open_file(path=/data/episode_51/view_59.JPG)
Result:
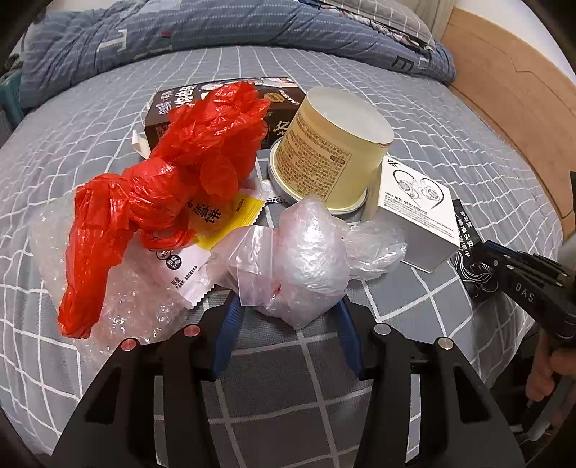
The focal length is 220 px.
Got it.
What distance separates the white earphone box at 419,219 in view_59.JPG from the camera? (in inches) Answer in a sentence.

The white earphone box at 419,219 in view_59.JPG is at a depth of 4.9 inches.

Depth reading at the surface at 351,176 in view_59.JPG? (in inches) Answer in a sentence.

The surface at 351,176 in view_59.JPG sits 5.3 inches from the camera.

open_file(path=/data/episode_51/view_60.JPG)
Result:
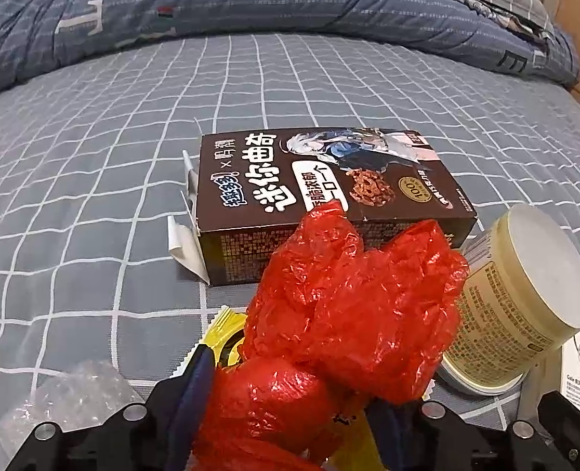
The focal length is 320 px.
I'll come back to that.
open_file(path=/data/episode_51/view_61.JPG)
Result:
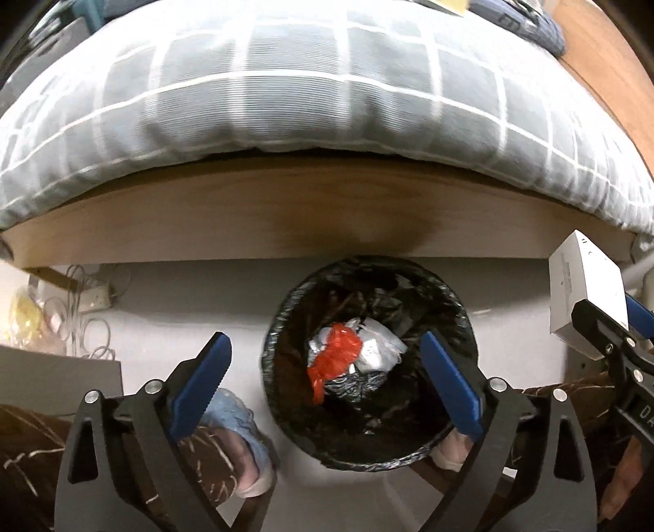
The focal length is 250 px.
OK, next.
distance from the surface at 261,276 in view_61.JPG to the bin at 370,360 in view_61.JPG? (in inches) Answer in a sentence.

The segment joining the surface at 261,276 in view_61.JPG and the bin at 370,360 in view_61.JPG has a length of 11.9 inches.

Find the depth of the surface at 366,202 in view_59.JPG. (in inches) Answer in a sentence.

By my estimate, the surface at 366,202 in view_59.JPG is 6.3 inches from the camera.

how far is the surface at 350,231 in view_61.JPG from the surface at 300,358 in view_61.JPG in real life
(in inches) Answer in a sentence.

Going straight from the surface at 300,358 in view_61.JPG to the surface at 350,231 in view_61.JPG covers 8.6 inches.

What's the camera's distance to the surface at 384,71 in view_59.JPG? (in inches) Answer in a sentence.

The surface at 384,71 in view_59.JPG is at a depth of 23.6 inches.

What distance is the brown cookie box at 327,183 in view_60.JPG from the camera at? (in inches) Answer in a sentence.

The brown cookie box at 327,183 in view_60.JPG lies at roughly 6.2 inches from the camera.

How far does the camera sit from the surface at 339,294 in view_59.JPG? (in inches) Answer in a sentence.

Seen from the camera, the surface at 339,294 in view_59.JPG lies at a depth of 3.5 inches.

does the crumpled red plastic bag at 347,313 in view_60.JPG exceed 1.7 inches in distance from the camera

yep

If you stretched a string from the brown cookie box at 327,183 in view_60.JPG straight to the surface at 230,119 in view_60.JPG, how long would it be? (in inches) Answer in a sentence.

The estimated distance from the surface at 230,119 in view_60.JPG to the brown cookie box at 327,183 in view_60.JPG is 7.7 inches.

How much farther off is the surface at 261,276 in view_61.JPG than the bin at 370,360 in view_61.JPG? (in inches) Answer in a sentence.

The depth gap between the bin at 370,360 in view_61.JPG and the farther surface at 261,276 in view_61.JPG is 3.0 inches.

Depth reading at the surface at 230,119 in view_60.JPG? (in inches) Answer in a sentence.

The z-distance from the camera to the surface at 230,119 in view_60.JPG is 12.2 inches.

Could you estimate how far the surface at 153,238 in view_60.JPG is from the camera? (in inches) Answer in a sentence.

The range from the camera to the surface at 153,238 in view_60.JPG is 7.4 inches.

